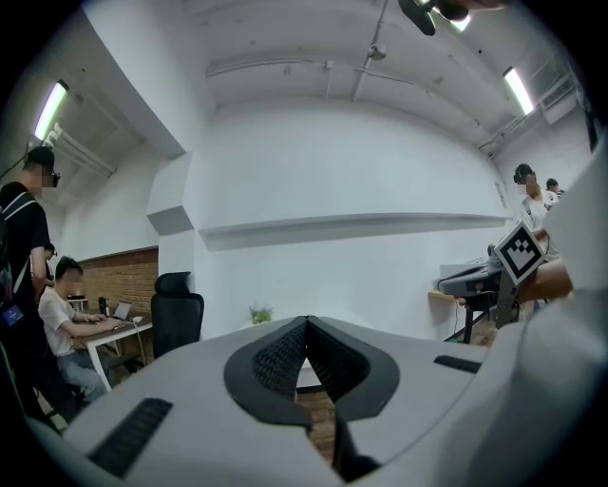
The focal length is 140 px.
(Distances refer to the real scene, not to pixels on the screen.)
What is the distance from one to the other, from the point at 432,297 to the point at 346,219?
1.207 metres

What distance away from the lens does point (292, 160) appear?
108.2 centimetres

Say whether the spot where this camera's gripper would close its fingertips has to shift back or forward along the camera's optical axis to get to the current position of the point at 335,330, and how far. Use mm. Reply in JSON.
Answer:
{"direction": "back", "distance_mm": 26}

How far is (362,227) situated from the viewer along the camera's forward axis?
1.189 m

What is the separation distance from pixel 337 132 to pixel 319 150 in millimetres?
336

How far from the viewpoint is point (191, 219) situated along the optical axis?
0.902 metres

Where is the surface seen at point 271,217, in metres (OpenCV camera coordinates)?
(-0.234, -0.193, 0.997)

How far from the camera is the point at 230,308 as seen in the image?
1023mm

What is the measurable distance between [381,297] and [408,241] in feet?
1.966

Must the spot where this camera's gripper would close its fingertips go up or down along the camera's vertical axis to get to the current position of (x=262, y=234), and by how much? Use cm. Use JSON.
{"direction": "up", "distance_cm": 13.4}

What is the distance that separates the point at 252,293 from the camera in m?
1.055

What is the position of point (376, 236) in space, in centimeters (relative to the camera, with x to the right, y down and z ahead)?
(63.8, -7.1, 118.3)

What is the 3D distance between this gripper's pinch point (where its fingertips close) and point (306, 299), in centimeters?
102.8

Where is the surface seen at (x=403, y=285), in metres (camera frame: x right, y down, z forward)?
(0.895, 0.375, 1.121)

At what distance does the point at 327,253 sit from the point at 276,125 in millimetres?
1324

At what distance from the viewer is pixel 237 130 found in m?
1.135

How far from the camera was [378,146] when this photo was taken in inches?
45.63

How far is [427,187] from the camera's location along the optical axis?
112.1 cm

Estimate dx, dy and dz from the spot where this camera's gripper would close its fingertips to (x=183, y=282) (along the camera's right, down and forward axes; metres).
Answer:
(-0.787, 0.191, 0.644)

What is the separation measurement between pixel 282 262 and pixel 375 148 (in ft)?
4.481

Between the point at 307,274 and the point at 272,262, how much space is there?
29.2 centimetres

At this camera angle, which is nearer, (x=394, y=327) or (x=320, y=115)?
(x=394, y=327)

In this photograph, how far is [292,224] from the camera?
44.87 inches

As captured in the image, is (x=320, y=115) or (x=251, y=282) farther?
(x=320, y=115)
